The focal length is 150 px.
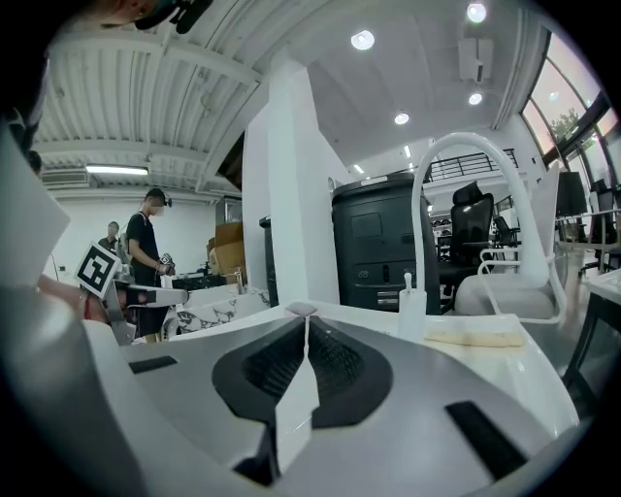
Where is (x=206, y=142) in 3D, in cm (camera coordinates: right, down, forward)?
(-172.2, -171.9, 180.2)

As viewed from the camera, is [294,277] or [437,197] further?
[437,197]

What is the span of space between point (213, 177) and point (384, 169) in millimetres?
5652

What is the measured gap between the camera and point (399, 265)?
65.5 centimetres

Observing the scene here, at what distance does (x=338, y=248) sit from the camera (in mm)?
812

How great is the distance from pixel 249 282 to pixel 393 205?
137.1 cm

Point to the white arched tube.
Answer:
[467, 139]

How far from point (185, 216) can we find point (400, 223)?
4111 mm

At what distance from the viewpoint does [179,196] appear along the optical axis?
2.582 meters

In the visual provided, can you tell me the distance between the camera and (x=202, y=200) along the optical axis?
303.6 cm

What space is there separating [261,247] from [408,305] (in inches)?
52.71

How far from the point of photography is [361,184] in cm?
67.7

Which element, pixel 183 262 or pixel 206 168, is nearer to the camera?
pixel 206 168

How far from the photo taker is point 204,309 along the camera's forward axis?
1.693ft

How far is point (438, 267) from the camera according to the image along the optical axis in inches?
24.25

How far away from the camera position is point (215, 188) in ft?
9.733

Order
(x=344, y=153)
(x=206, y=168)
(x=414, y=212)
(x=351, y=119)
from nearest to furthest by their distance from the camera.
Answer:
(x=414, y=212)
(x=206, y=168)
(x=351, y=119)
(x=344, y=153)

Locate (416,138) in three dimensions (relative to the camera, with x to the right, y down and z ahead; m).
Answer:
(3.926, -4.025, 3.998)
